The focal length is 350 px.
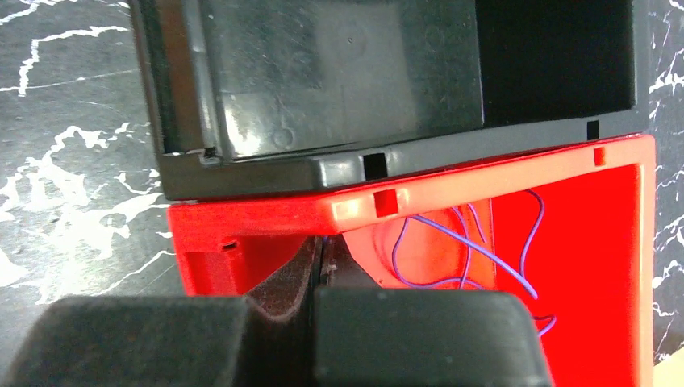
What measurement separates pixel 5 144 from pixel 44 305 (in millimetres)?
61

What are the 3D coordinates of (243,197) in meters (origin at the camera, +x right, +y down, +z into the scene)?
(-0.029, 0.000, 0.103)

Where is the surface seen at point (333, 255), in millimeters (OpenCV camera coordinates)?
(-3, 18, 109)

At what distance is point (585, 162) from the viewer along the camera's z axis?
4.71 inches

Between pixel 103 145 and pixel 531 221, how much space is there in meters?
0.199

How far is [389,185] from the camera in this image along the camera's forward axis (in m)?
0.094

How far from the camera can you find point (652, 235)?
142mm

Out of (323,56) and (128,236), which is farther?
(323,56)

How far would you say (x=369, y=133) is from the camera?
176 millimetres

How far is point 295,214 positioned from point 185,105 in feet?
0.168

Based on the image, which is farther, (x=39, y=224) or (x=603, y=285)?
(x=603, y=285)

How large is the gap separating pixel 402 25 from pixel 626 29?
0.307ft

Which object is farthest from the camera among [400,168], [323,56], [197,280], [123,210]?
[323,56]

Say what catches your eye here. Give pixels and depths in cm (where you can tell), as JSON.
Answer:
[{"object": "red bin", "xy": [483, 182], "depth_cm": 10.4}, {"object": "black bin", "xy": [323, 170], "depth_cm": 8.9}, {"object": "thin purple wire", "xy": [479, 249]}]

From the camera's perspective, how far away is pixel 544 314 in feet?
0.589

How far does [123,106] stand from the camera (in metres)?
0.137

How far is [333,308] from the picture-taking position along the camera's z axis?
33 millimetres

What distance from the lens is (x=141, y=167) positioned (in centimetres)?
14.1
